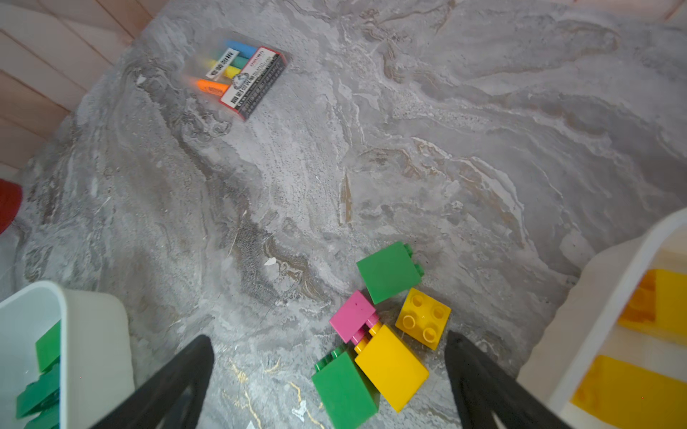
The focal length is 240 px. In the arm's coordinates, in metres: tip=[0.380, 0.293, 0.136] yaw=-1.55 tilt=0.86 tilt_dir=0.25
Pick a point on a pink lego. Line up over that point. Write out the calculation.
Pink lego: at (353, 315)
Where the gripper would land: (355, 328)
Gap right in the picture ≈ -0.002 m
Gap up in the picture ≈ 0.009 m
Picture right, in the arm's axes = (cos(yaw), sin(yaw)) = (cos(-1.55), sin(-1.55)) = (0.021, -1.000)
Picture up, in the arm's axes = (-sin(yaw), cos(yaw)) = (1.000, 0.021)
Move = gap right · picture right + gap up · picture up = -0.002 · (0.021, -1.000) + 0.009 · (1.000, 0.021) = (0.009, 0.002) m
New position = tip + move = (0.380, 0.293) + (0.009, 0.002) = (0.389, 0.295) m
Length of the move = √(0.009² + 0.002²) = 0.009 m
Already lined up (within 0.02 m)? 0.009 < 0.02, so yes
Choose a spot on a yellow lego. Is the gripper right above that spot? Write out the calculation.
Yellow lego: at (392, 367)
Where the gripper would land: (355, 328)
Gap right in the picture ≈ 0.024 m
Gap up in the picture ≈ -0.021 m
Picture right, in the arm's axes = (cos(yaw), sin(yaw)) = (cos(-1.55), sin(-1.55)) = (0.021, -1.000)
Picture up, in the arm's axes = (-sin(yaw), cos(yaw)) = (1.000, 0.021)
Move = gap right · picture right + gap up · picture up = 0.024 · (0.021, -1.000) + (-0.021) · (1.000, 0.021) = (-0.020, -0.024) m
New position = tip + move = (0.380, 0.293) + (-0.020, -0.024) = (0.360, 0.269) m
Length of the move = √((-0.020)² + (-0.024)²) = 0.031 m
Lined up (within 0.02 m)? 0.031 ≥ 0.02, so no
